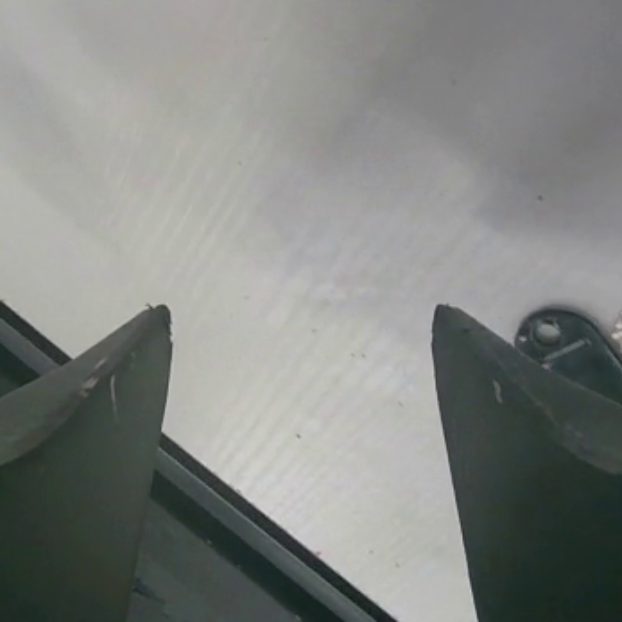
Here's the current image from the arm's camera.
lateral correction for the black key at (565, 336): right
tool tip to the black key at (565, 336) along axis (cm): 1
